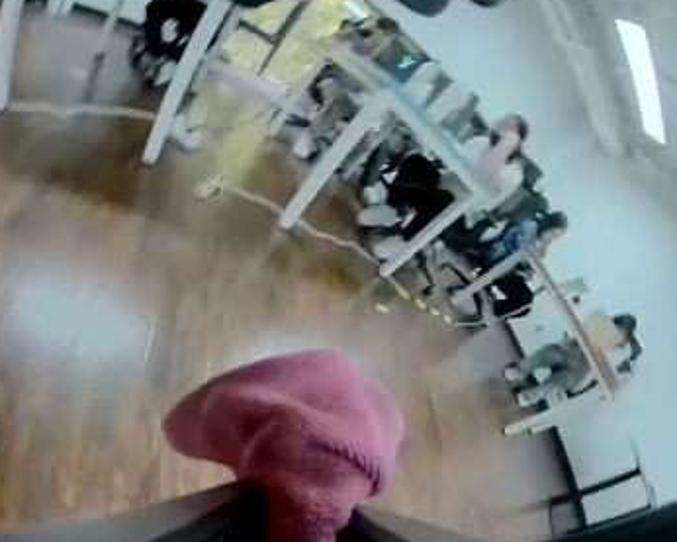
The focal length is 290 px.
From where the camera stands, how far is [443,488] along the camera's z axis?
3.088 ft

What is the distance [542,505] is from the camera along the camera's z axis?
142.4 cm

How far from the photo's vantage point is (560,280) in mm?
3016

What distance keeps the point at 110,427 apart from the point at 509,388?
8.949ft

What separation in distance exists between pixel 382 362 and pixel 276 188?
1068 mm

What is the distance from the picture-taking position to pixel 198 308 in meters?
0.79

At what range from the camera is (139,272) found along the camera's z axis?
727mm

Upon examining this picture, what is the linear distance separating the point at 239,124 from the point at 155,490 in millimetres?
2106

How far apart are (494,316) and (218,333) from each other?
93.07 inches

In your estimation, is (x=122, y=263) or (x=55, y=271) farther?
(x=122, y=263)

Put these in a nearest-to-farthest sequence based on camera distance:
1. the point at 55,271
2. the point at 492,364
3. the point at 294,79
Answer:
the point at 55,271 < the point at 492,364 < the point at 294,79

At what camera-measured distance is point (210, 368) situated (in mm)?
688

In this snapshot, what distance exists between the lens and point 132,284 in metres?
0.69

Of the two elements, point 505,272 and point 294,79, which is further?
point 294,79

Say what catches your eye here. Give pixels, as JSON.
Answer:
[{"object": "cloth", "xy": [290, 451]}]

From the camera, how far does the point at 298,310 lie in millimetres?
1073

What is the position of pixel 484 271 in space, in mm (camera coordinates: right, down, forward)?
(1275, -33, 2514)

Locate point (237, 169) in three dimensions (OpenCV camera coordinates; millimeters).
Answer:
(-504, -539, 1475)
